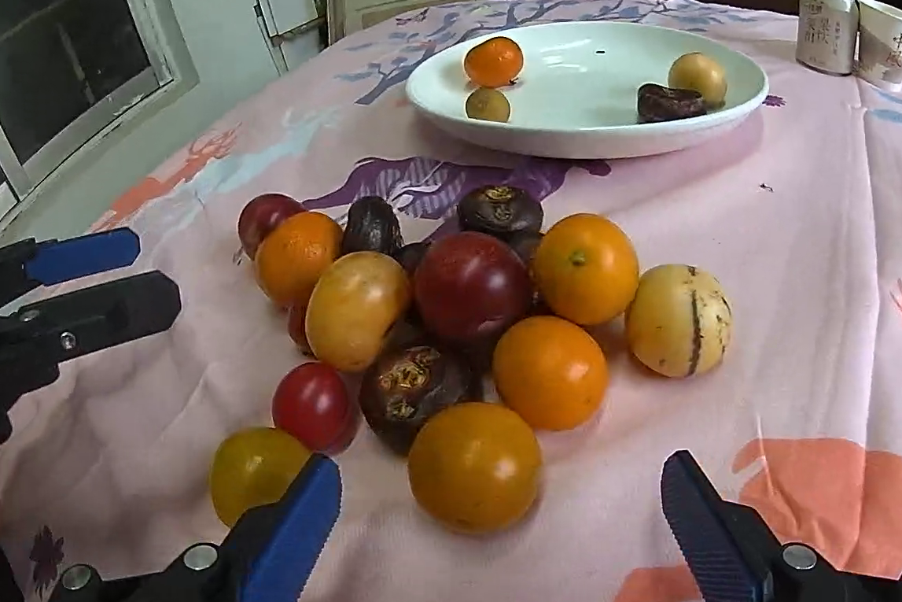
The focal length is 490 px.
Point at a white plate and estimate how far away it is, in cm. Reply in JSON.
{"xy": [572, 97], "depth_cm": 32.0}
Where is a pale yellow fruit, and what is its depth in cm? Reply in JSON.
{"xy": [681, 314], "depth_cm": 14.8}
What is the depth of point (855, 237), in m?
0.192
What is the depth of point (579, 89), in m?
0.332
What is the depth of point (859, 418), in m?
0.135
